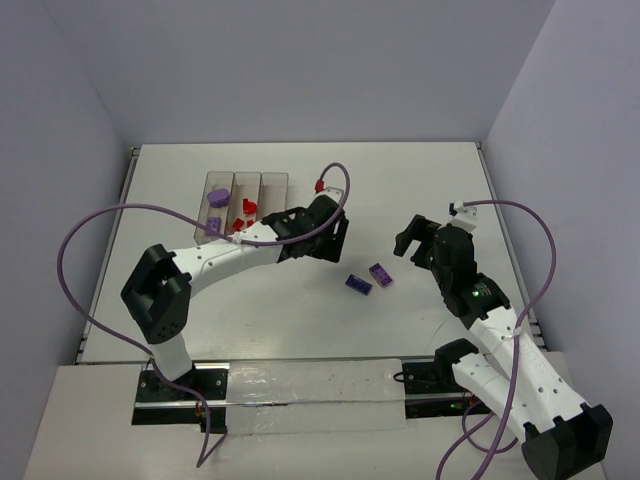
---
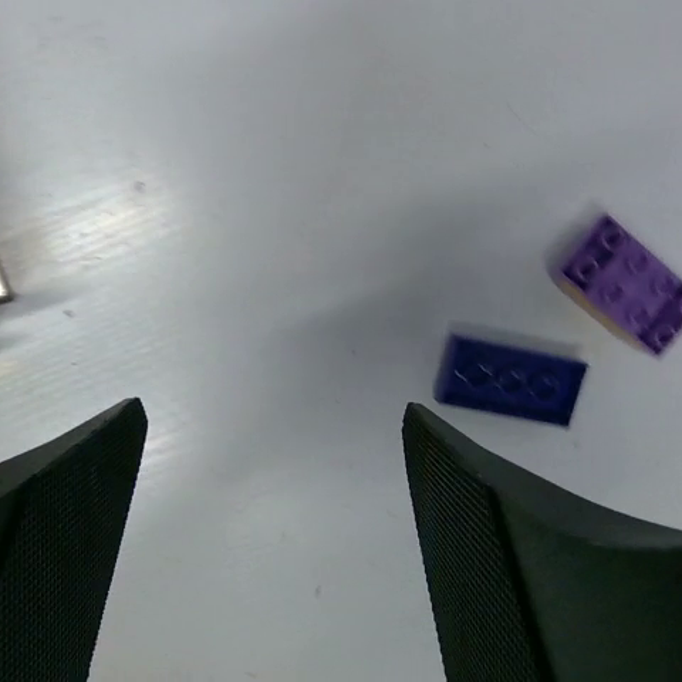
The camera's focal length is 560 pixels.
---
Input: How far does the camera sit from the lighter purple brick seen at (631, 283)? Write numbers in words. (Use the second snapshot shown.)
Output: Nine inches
